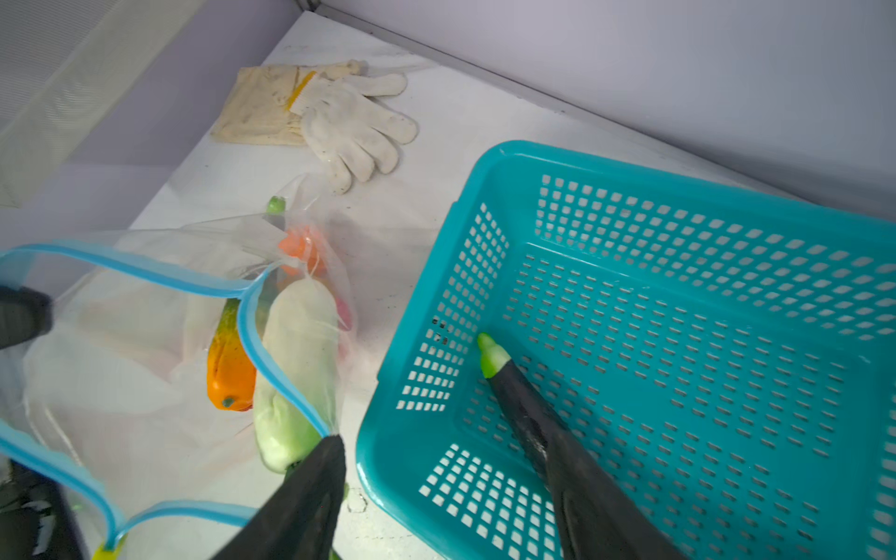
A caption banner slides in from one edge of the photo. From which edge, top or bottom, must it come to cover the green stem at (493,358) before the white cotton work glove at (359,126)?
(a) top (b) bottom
b
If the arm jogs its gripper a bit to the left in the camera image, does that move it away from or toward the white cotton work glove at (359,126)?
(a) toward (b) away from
a
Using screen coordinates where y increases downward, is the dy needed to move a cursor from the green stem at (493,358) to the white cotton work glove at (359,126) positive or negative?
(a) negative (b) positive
a
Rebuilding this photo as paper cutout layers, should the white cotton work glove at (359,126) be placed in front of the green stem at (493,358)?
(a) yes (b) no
b
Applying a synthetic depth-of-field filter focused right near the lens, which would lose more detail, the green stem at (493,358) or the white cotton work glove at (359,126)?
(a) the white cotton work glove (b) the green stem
a
